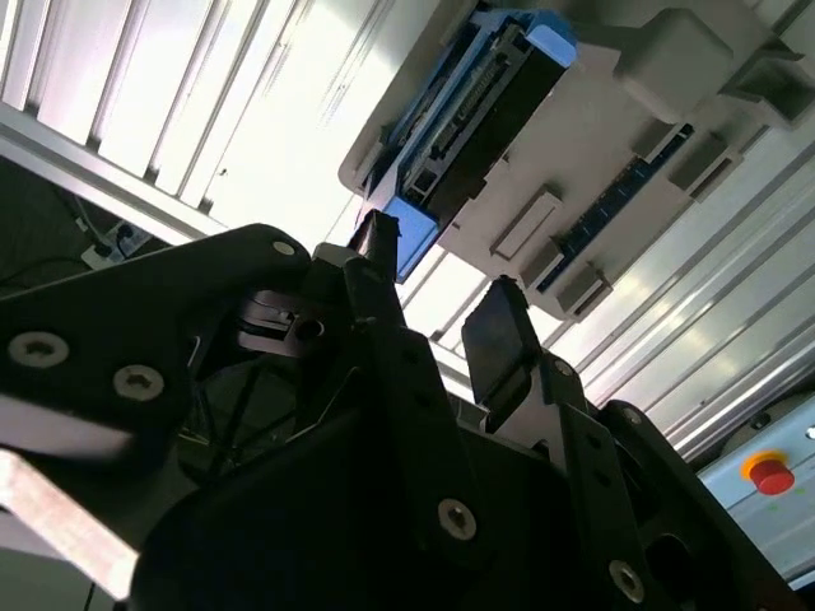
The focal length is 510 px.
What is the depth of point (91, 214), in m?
1.22
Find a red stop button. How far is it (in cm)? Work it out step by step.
Pixel: (771, 476)
Edges: (762, 461), (782, 492)
Size in pixels = √((782 - 762)² + (492 - 461)²) = 37 px
True size ≈ 2.9 cm
Depth = focal length × true size / size in pixels = 510 × 2.9 / 37 = 40.0 cm
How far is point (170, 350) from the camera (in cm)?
7.1
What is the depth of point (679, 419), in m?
0.46
